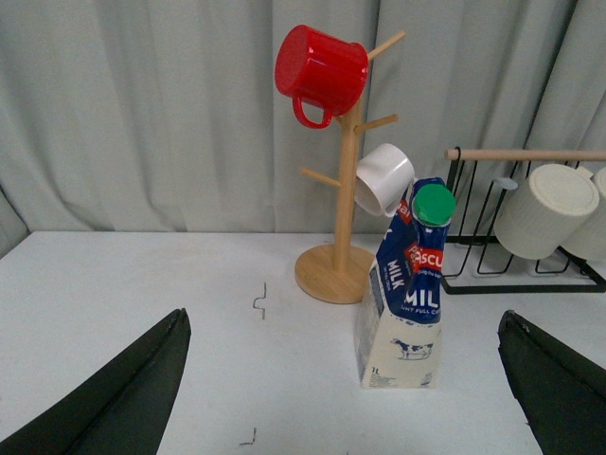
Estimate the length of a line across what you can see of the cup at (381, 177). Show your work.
Physical span: about 8.9 cm
Edge pixels: (364, 209), (398, 149)
Span in the image = sqrt((398 - 364)^2 + (209 - 149)^2) = 69 px
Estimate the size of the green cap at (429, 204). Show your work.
Physical span: about 3.0 cm
Edge pixels: (413, 204), (454, 204)
Span in the image = 454 - 413 = 41 px
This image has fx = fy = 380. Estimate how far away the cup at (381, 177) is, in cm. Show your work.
Distance from the camera = focal length * physical span / span in the image = 380 * 8.9 / 69 = 49.0 cm
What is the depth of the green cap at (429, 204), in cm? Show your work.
Distance from the camera = focal length * physical span / span in the image = 380 * 3.0 / 41 = 27.8 cm
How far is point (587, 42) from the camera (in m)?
0.449
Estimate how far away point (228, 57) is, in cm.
46.1
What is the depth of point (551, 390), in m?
0.081
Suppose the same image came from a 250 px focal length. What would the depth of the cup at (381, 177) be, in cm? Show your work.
Distance from the camera = focal length * physical span / span in the image = 250 * 8.9 / 69 = 32.2 cm
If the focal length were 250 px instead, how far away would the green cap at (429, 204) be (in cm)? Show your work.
Distance from the camera = focal length * physical span / span in the image = 250 * 3.0 / 41 = 18.3 cm
